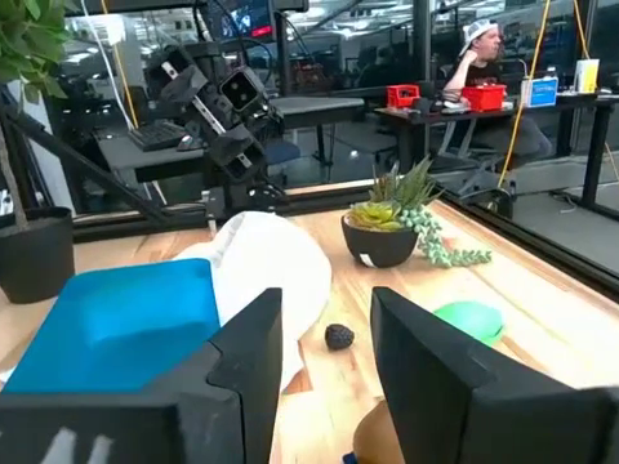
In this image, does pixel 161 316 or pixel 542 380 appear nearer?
pixel 542 380

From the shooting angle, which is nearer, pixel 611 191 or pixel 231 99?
pixel 231 99

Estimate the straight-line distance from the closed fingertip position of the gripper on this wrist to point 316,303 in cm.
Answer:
34.4

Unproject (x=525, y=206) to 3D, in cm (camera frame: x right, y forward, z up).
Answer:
(165.9, 327.6, 19.3)

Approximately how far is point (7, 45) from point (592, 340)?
61.9 centimetres

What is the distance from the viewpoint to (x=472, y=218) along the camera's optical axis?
692 mm

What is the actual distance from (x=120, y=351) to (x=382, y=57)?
3842 millimetres

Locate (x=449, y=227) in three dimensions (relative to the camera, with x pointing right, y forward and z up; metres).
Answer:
(0.216, 0.658, 0.007)

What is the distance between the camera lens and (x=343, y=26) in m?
3.65

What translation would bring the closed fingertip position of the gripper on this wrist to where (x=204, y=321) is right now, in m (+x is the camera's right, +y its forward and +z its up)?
(-0.109, 0.296, -0.069)

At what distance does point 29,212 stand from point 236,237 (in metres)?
0.29

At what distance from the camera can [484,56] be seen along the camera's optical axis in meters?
3.09

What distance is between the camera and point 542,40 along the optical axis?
3.46 m

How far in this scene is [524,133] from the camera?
312.0 centimetres

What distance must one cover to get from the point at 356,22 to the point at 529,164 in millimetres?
2012

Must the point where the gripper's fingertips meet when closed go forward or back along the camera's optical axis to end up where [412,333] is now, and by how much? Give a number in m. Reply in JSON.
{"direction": "back", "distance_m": 0.032}

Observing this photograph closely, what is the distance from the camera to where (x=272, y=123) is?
0.63 metres

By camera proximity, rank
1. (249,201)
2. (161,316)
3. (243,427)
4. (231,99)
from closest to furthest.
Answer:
1. (243,427)
2. (161,316)
3. (231,99)
4. (249,201)

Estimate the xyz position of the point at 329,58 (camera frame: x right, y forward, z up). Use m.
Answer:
(0.174, 3.743, 1.548)

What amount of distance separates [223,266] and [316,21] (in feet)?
11.99

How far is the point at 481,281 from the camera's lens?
1.607ft

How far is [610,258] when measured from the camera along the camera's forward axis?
2366mm

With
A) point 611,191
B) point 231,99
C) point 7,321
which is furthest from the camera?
point 611,191

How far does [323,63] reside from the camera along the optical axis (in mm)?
3754

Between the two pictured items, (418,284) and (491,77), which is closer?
(418,284)

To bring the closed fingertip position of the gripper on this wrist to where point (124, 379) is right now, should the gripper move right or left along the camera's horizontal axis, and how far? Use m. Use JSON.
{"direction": "left", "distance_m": 0.160}

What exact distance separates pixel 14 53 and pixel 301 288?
379 millimetres
